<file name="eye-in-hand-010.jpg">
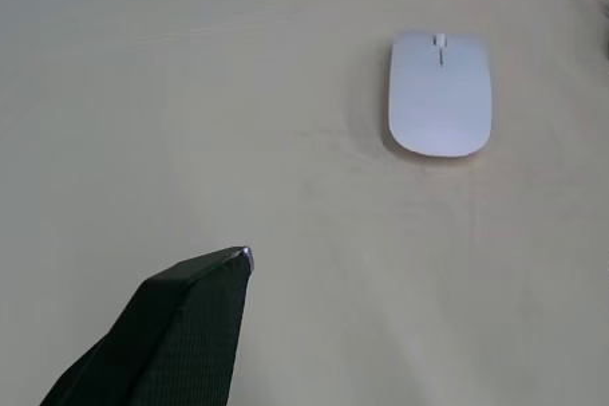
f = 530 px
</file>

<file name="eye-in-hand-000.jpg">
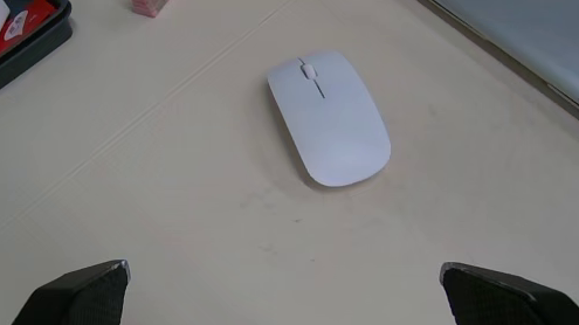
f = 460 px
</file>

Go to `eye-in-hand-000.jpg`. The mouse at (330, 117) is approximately 0.056 m in width.
